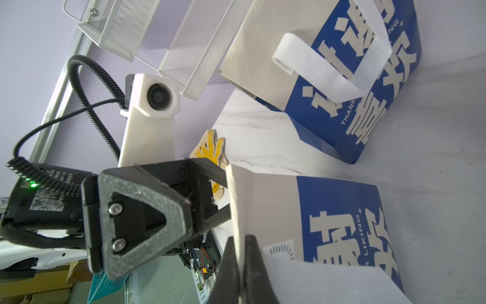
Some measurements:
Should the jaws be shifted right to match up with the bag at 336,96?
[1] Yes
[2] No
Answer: 1
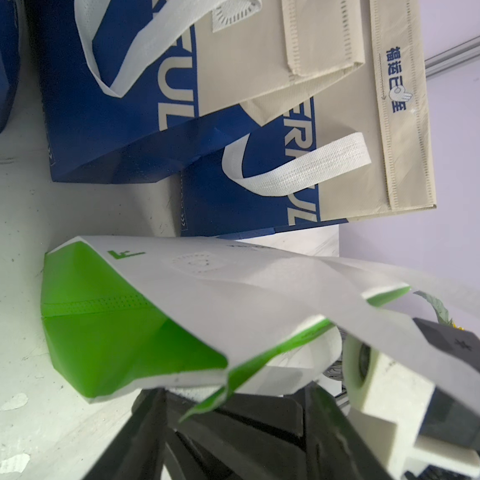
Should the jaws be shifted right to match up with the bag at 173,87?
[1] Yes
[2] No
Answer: 2
